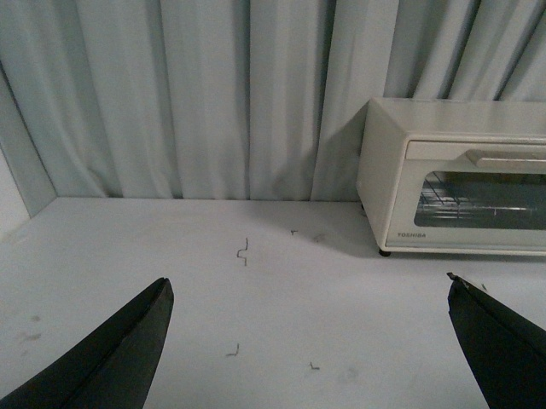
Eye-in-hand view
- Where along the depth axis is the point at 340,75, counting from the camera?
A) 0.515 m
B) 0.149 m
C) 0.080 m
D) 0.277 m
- A
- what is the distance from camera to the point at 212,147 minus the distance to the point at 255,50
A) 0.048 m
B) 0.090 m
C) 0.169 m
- B
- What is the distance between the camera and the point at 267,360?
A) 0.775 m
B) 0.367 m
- B
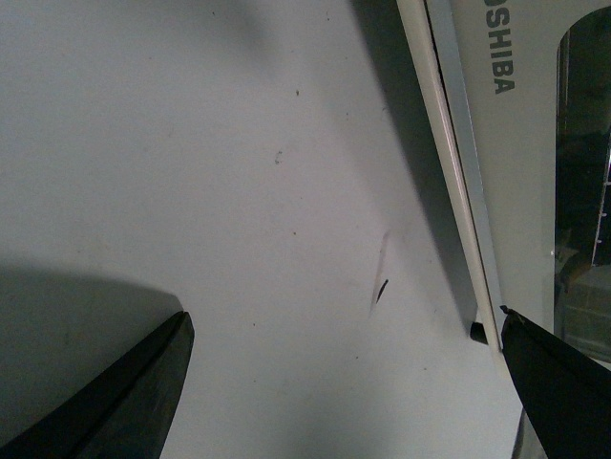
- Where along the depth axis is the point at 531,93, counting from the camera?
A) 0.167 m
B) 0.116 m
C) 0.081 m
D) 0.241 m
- B
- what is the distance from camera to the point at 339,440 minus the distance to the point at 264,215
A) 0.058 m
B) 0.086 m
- A
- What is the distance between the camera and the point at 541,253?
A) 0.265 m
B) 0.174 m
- B
